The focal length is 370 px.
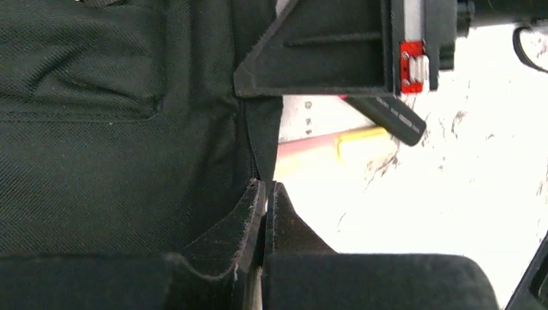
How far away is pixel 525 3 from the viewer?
12.7 centimetres

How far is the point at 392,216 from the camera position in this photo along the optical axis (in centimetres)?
29.8

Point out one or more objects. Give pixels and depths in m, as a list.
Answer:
- black fabric [46, 104]: 0.154 m

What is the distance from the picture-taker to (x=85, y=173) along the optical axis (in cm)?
16.6

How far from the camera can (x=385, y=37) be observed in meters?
0.140

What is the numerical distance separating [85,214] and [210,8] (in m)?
0.113

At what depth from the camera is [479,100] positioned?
317 mm

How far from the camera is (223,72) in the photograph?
0.192 m

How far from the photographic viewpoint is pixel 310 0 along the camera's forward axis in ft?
0.539

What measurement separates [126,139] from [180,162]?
2.7cm

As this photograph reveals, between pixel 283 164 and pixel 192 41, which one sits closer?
pixel 192 41

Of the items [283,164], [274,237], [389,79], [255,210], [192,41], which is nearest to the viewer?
[274,237]

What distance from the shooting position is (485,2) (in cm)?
12.9

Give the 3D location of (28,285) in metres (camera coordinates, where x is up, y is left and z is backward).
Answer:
(-0.011, 0.021, -0.033)

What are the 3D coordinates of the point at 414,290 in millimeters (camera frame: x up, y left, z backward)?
(-12, -12, -32)

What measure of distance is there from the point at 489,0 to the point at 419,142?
0.600 feet

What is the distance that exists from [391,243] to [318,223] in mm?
68

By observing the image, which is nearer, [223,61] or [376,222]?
[223,61]
